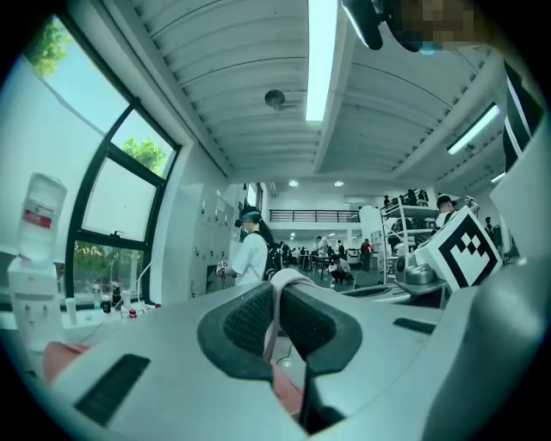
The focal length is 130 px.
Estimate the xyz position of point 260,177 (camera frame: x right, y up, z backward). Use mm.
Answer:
(-289, 889, -2692)

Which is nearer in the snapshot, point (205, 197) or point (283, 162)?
point (205, 197)

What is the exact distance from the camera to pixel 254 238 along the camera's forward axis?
3.463 ft

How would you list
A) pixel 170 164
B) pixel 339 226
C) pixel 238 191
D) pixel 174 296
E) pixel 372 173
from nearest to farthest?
pixel 174 296, pixel 170 164, pixel 372 173, pixel 238 191, pixel 339 226

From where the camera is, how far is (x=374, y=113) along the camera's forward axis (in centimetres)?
123.1

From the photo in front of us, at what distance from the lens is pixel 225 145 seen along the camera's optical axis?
2.106 meters

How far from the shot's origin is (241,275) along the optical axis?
1.023 m

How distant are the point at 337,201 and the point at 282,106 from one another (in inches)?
149.55

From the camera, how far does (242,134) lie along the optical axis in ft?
6.137

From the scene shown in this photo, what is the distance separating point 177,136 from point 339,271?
441.6cm

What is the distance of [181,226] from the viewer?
126.7 cm

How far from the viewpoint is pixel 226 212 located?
193.5cm

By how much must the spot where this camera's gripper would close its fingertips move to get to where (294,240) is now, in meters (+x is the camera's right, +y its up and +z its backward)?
(0.741, -0.769, -4.767)

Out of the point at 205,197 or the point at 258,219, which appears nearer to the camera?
the point at 258,219

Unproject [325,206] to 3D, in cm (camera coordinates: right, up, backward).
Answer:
(180.6, 45.2, -447.5)

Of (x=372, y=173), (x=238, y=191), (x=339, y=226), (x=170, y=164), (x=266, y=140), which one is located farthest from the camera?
(x=339, y=226)

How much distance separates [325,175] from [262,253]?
7.157 ft

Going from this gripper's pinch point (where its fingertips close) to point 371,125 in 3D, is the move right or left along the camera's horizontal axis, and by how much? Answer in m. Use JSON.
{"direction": "right", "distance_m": 1.435}

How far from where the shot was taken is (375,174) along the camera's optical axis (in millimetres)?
2369

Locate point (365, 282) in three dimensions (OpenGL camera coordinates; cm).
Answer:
(157.9, -109.4, -187.5)

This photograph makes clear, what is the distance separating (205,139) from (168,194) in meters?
1.042

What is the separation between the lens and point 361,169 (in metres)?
2.419

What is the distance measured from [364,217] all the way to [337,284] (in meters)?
3.082

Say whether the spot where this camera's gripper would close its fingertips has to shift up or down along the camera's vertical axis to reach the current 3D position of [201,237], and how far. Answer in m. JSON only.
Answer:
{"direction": "down", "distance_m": 0.150}

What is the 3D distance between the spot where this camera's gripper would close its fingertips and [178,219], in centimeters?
160.7

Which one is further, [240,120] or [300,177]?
[300,177]

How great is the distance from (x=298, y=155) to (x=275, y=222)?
2.736 meters
